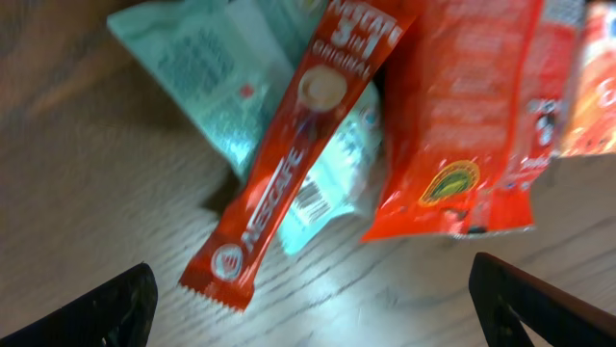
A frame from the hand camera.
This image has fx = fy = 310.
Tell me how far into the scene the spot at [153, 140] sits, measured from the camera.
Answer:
15.1 centimeters
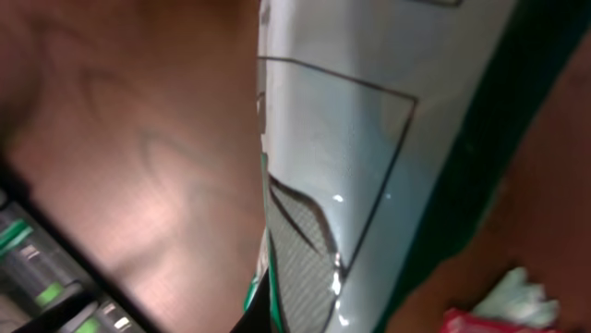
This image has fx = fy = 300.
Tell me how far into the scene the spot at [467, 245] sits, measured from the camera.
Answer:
41.1 centimeters
